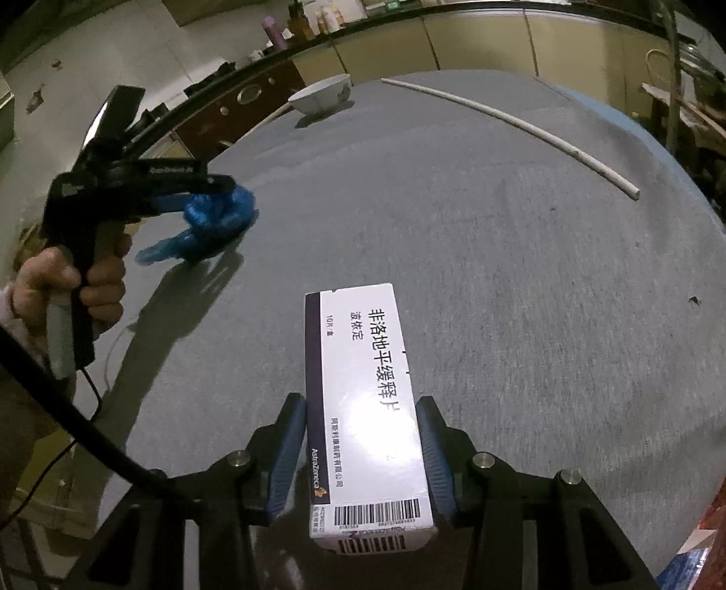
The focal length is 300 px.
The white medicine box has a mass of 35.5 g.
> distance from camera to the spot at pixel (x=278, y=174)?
0.351 m
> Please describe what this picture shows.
The picture shows a black gripper positioned around a white box with Chinese text on a grey-covered surface, while a hand at the left holds another black device near a crumpled blue item.
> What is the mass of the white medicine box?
The mass of the white medicine box is 35.5 g.
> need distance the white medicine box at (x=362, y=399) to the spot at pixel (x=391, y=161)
0.231 m
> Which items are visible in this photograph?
The photograph shows a medicine box, a long white rod, a white bowl, a crumpled blue item, black gripper jaws, and a hand holding a black device over a grey surface.
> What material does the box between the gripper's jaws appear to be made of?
The box appears to be made of thin printed cardboard.
